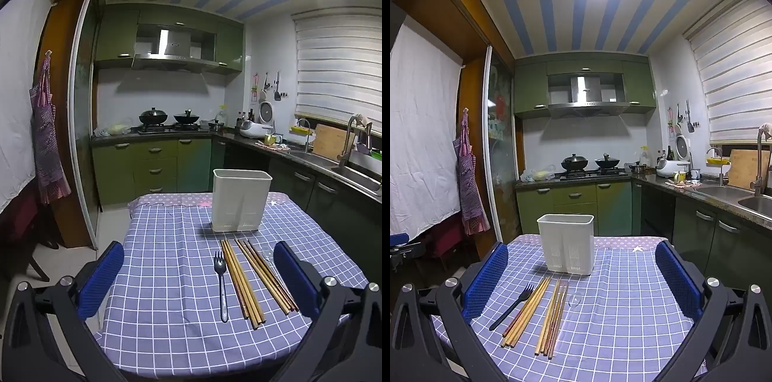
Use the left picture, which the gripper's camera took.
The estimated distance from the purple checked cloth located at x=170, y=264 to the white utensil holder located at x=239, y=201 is 224 mm.
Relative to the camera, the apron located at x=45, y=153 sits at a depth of 865 mm.
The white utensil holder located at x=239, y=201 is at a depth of 439 mm.
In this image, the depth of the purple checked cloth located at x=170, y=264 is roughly 369 mm.
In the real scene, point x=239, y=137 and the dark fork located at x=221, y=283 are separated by 1611 mm, point to point.
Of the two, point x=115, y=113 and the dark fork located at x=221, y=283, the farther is point x=115, y=113.
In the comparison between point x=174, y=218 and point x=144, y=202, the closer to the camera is point x=174, y=218.
